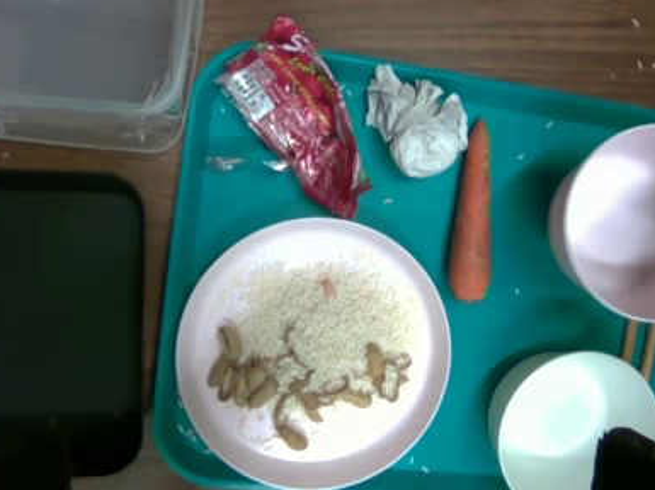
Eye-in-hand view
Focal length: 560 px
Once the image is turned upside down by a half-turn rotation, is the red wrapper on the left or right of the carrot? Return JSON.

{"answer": "right"}

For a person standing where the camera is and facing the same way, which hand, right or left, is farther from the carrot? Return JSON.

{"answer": "left"}

